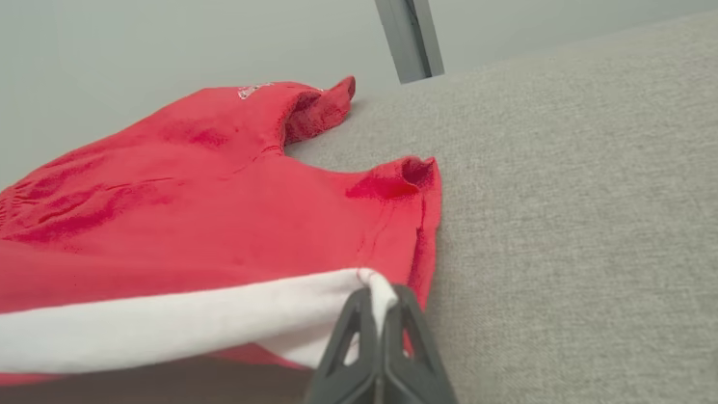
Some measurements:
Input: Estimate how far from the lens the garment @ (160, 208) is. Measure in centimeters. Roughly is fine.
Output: 24 centimeters
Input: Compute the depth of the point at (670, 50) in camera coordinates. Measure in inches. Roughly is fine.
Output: 10 inches
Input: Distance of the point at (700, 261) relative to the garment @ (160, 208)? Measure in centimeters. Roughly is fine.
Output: 22 centimeters
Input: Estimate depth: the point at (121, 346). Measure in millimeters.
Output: 144 millimeters
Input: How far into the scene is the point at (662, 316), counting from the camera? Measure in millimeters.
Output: 124 millimeters
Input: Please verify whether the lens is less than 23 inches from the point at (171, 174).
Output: yes
